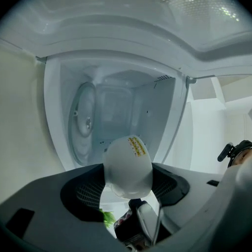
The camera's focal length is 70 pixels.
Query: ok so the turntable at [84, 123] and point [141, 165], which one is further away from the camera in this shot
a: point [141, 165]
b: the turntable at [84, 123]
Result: b
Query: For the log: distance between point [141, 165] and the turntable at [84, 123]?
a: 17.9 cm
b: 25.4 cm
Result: a
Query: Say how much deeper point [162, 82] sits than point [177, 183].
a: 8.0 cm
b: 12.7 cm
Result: a
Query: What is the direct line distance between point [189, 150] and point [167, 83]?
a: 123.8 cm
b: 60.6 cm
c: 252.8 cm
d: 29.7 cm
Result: b
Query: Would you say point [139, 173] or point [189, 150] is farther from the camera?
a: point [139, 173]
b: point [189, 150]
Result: b
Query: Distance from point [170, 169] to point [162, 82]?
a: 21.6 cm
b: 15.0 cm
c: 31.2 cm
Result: b
